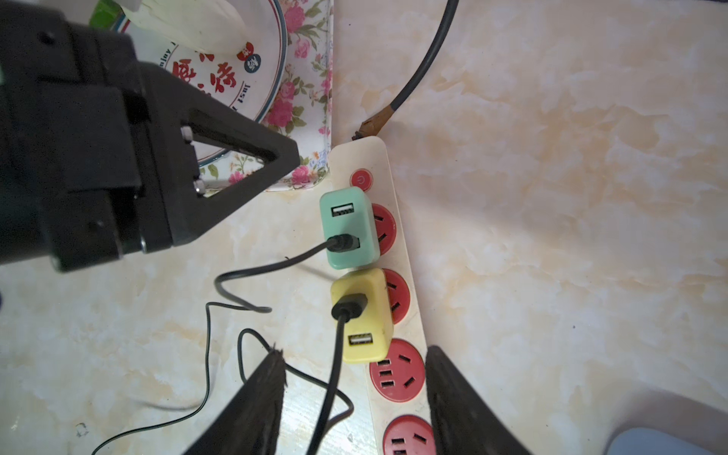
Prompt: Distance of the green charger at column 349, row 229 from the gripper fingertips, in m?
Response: 0.064 metres

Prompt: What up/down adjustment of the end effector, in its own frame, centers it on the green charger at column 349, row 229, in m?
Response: up 0.021 metres

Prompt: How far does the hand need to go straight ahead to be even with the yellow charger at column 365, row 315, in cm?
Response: 3.5 centimetres

